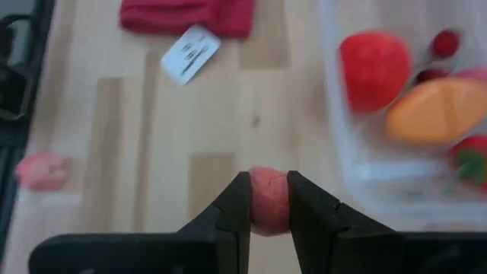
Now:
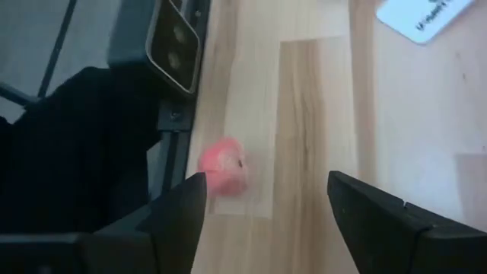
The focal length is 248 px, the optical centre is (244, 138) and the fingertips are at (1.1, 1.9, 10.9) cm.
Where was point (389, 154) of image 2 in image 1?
[156, 152]
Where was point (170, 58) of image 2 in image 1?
out of view
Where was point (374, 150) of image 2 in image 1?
[148, 149]
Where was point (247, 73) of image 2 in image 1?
[72, 101]
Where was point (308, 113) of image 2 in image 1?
[112, 129]
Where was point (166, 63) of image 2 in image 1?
out of view
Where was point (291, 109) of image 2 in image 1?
[100, 127]
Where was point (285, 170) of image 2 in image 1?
[93, 168]
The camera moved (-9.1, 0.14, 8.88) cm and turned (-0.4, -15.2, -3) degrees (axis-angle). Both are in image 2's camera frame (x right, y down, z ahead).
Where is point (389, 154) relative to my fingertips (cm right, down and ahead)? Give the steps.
Match in image 1: (156, 152)
Lens distortion: small
Without the rotation = (156, 152) rotated by (0.4, 15.2, 3) degrees = (225, 147)
Parallax in x = 225 - 389 = -164 px
Pixels from centre = 225 - 244 = -19 px
Depth = (focal length · move right - pixels from centre · move ahead) / parallax = (248 · (-9.1) - (-19) · 8.88) / (-164) = (-2256.8 - (-168.72)) / (-164) = -2088.08 / (-164) = 12.7 cm
Right of the camera = (x - centre x) · depth / focal length = (389 - 244) · 12.7 / 248 = 7.4 cm
Down from the camera = (y - centre y) · depth / focal length = (154 - 138) · 12.7 / 248 = 0.8 cm
Offset = (right, down, depth) - fingertips = (7.4, 0.8, 12.7) - (1.1, 1.9, 10.9) = (6.3, -1.1, 1.8) cm
If I closed now, would that point be between the fingertips? no
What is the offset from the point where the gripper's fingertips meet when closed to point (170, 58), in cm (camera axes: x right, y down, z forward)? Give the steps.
Match in image 1: out of view, so can't triangulate
Estimated depth ≈ 13.3 cm
Right of the camera = (x - centre x) · depth / focal length = (170 - 244) · 13.3 / 248 = -4.0 cm
Down from the camera = (y - centre y) · depth / focal length = (58 - 138) · 13.3 / 248 = -4.3 cm
Offset = (right, down, depth) - fingertips = (-4.0, -4.3, 13.3) - (1.1, 1.9, 10.9) = (-5.1, -6.2, 2.4) cm
If I closed now, would that point be between the fingertips? no
